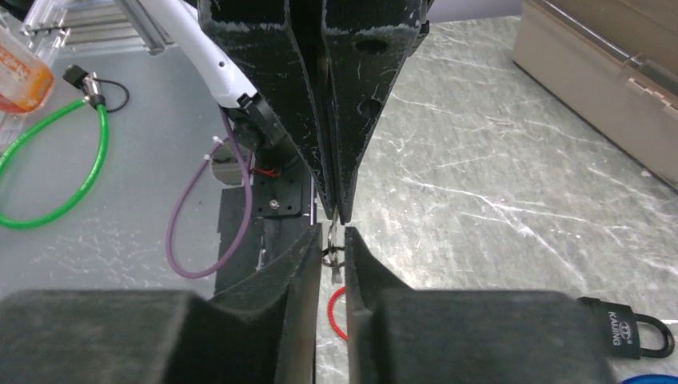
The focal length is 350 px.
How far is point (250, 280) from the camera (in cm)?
8.8
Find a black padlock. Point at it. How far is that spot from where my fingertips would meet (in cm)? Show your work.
Where the fingertips would meet: pixel (331, 234), depth ≈ 14.9 cm
Black padlock: pixel (615, 319), depth ≈ 35.2 cm
Forward = object depth − fingertip depth = 35.2 − 14.9 = 20.3 cm
Right of the fingertips ≈ 28.3 cm
Down from the fingertips ≈ 11.4 cm
Distance = √(forward² + right² + down²) = √(20.3² + 28.3² + 11.4²) = 36.6 cm
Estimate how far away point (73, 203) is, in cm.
49.7
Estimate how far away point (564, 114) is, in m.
0.499
